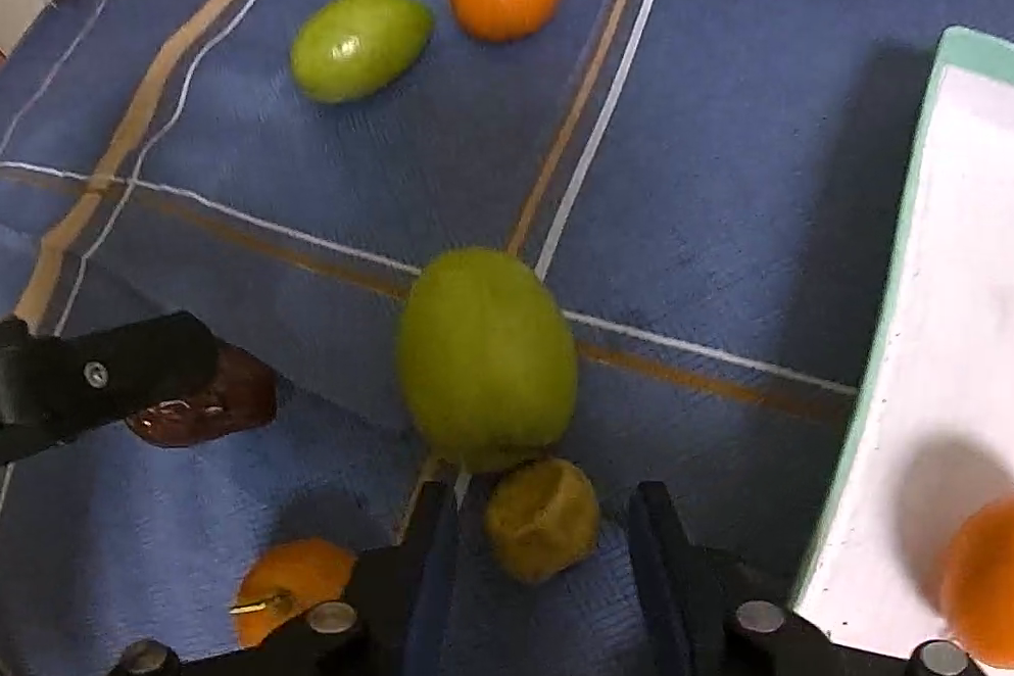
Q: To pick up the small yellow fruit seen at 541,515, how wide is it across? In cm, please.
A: 2.3
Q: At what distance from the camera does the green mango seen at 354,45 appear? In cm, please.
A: 18.5
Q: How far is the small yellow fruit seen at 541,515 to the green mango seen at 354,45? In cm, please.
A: 15.9
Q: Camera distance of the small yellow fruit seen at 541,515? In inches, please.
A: 4.7
